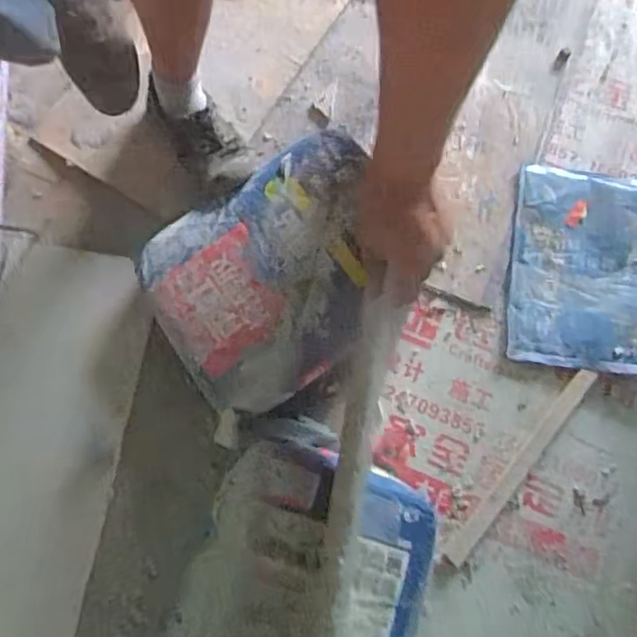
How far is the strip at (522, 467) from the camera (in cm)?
90.5
